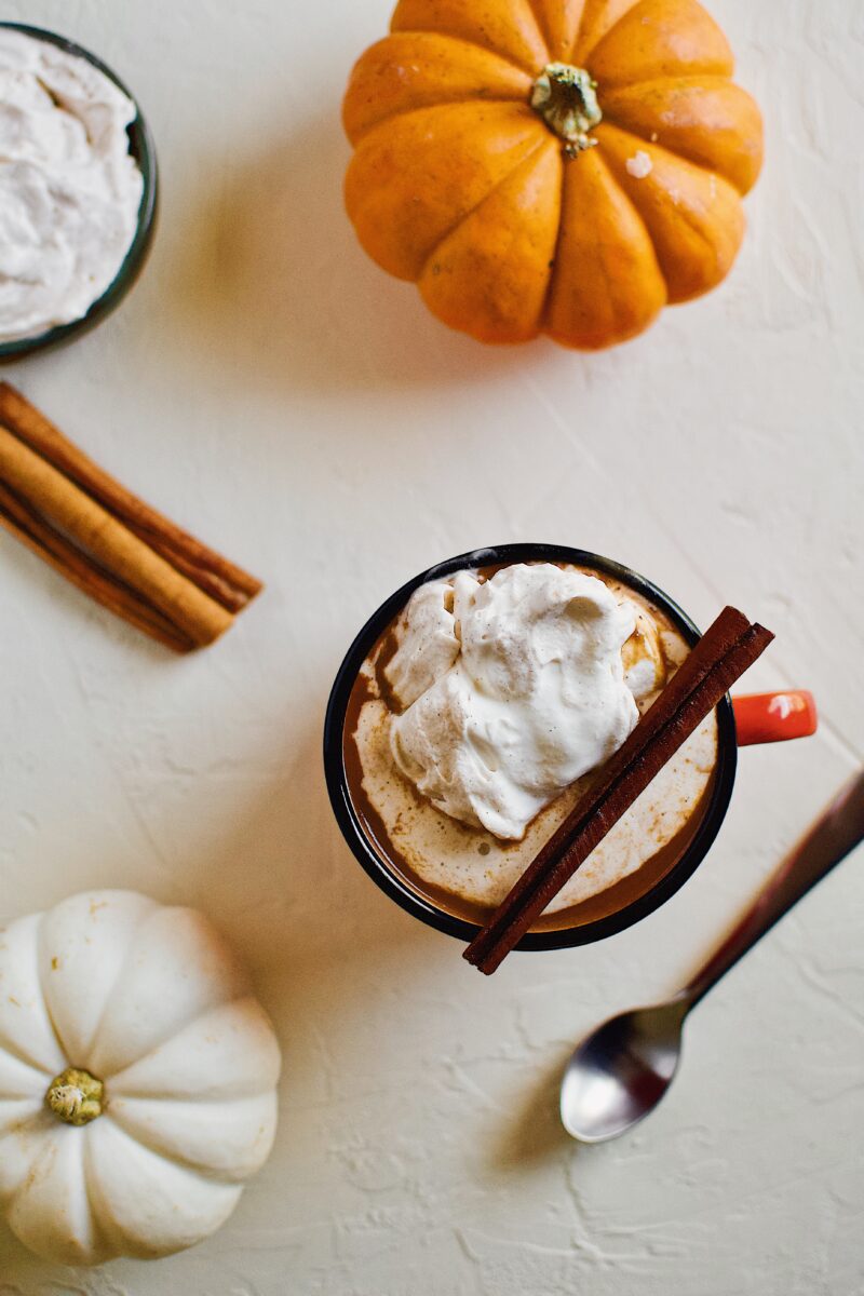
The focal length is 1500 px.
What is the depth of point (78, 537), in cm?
37.3
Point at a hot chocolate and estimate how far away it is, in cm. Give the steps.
Position in the image: (517, 737)
Edges: (440, 907), (595, 570)
Size in the image = √((595 − 440)² + (907 − 570)²) = 371 px
True size ≈ 7.5 cm
Depth = focal length × true size / size in the image = 1500 × 7.5 / 371 = 30.3 cm
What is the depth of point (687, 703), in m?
0.30
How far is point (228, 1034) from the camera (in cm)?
35.1
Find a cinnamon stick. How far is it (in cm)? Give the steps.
Position in the image: (624, 779)
Edges: (476, 966), (748, 623)
Size in the image = √((748 − 476)² + (966 − 623)²) = 438 px
True size ≈ 8.8 cm
Depth = focal length × true size / size in the image = 1500 × 8.8 / 438 = 30.1 cm
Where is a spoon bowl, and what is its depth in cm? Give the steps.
Position in the image: (622, 1071)
Edges: (570, 1133), (682, 999)
Size in the image = √((682 − 570)² + (1133 − 999)²) = 175 px
True size ≈ 4.2 cm
Depth = focal length × true size / size in the image = 1500 × 4.2 / 175 = 36.0 cm
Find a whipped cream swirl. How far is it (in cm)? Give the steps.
Position in the image: (509, 691)
Edges: (436, 805), (584, 575)
Size in the image = √((584 − 436)² + (805 − 575)²) = 274 px
True size ≈ 5.4 cm
Depth = focal length × true size / size in the image = 1500 × 5.4 / 274 = 29.6 cm
